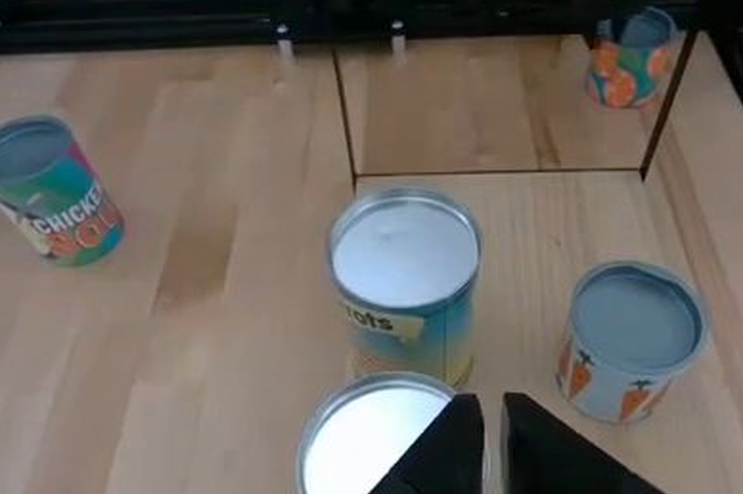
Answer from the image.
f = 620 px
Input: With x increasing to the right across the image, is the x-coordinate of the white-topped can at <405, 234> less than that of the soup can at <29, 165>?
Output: no
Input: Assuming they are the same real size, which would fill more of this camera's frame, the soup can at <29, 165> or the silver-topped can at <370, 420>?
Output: the silver-topped can
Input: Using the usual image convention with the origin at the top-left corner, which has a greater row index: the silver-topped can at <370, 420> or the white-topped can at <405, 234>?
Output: the silver-topped can
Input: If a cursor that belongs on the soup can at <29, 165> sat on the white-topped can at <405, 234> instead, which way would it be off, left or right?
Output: right
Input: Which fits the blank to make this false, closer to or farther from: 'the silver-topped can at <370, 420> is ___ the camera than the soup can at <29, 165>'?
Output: farther from
